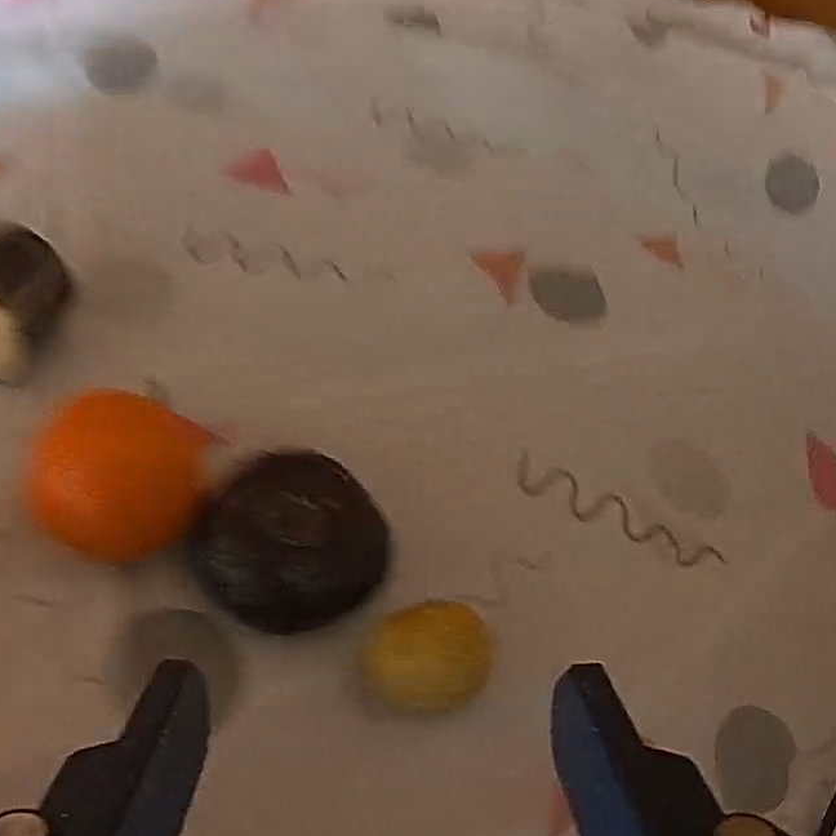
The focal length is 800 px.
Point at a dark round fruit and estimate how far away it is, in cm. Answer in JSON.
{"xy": [293, 546], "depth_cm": 16.9}
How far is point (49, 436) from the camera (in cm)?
16.0
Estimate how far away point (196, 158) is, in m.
0.27
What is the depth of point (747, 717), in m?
0.19
